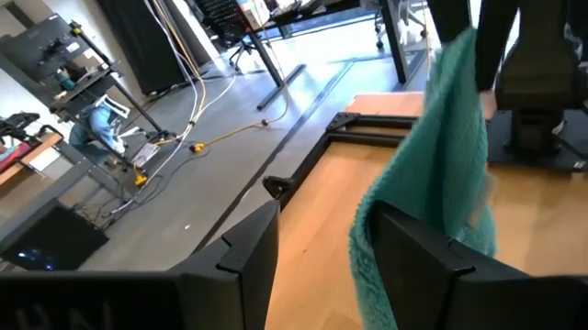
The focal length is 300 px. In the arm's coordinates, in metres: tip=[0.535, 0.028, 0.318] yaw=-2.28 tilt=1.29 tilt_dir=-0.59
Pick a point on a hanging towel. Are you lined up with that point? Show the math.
Hanging towel: at (449, 137)
Going straight down, the gripper lands: below the image
Offset right in the image: about 0.050 m
Offset up in the image: about 0.011 m
Image right, in the arm's axes = (cos(yaw), sin(yaw)) = (cos(-2.28), sin(-2.28)) = (-0.651, -0.759)
Image up, in the arm's axes = (-sin(yaw), cos(yaw)) = (0.759, -0.651)
Move = offset right * image right + offset up * image up = 0.050 * (-0.651, -0.759) + 0.011 * (0.759, -0.651) = (-0.024, -0.045) m
Goal = tip + move = (0.535, 0.028) + (-0.024, -0.045) = (0.511, -0.017) m
Distance to move = sqrt((-0.024)^2 + (-0.045)^2) = 0.051 m
Lined up (within 0.02 m)? 0.051 >= 0.02, so no
